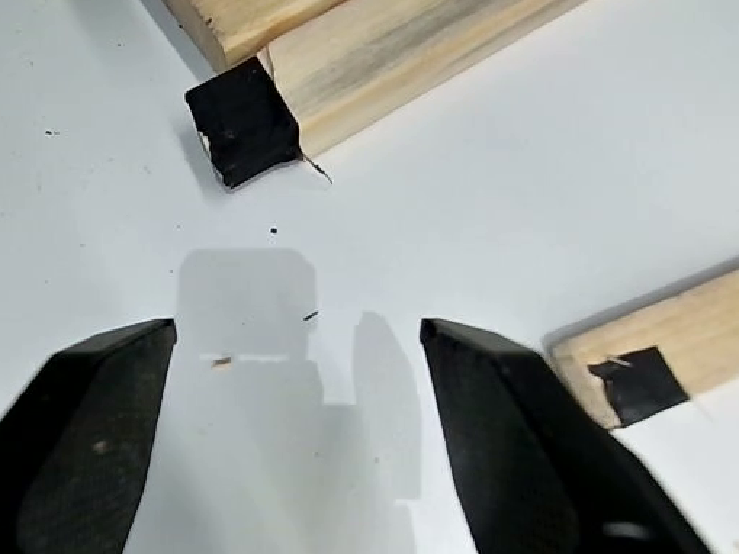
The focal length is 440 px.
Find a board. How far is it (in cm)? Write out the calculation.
Pixel: (719, 329)
Edge pixels: (668, 299), (706, 391)
Span in pixels = √((706 - 668)² + (391 - 299)²) = 100 px
Real span ≈ 2.4 cm
Depth = focal length × real span / span in pixels = 440 × 2.4 / 100 = 10.6 cm
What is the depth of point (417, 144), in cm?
14.9
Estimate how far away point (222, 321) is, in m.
0.135
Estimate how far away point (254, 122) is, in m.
0.136
